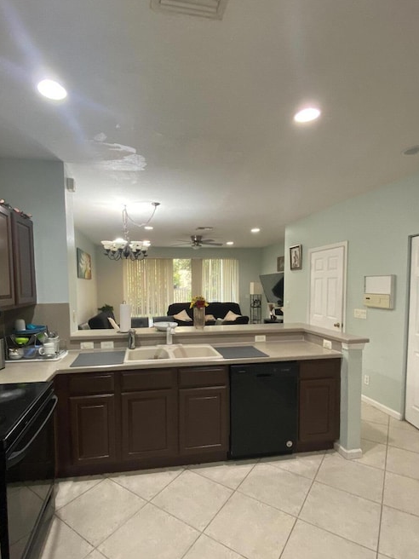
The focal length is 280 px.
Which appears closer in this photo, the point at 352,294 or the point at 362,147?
the point at 362,147

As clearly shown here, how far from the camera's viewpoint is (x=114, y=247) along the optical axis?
452cm

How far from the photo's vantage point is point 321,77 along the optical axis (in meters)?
1.69

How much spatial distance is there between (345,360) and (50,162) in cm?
315

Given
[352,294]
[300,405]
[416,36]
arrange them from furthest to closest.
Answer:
1. [352,294]
2. [300,405]
3. [416,36]

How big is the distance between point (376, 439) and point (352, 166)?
266 cm

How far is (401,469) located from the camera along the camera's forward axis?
7.50ft

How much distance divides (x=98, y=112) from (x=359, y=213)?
129 inches

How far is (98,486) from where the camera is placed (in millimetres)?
1921

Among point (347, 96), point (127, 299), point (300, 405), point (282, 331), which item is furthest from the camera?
point (127, 299)

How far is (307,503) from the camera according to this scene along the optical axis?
186 centimetres

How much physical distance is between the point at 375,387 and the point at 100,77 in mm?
4029

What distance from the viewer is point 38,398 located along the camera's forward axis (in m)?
1.45

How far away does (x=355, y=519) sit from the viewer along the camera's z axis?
5.72ft

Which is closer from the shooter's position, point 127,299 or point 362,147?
point 362,147

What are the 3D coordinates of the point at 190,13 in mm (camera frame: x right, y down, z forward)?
(-89, -1091, 1271)

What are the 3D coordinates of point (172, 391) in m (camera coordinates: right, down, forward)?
(-0.30, 0.91, 2.17)

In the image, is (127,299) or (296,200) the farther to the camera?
(127,299)

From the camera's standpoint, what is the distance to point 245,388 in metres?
2.29

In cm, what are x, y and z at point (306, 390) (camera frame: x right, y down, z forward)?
(82, 97, 242)

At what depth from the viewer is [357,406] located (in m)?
2.45

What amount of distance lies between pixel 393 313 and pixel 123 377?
2993mm

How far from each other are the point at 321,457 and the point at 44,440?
7.30 ft
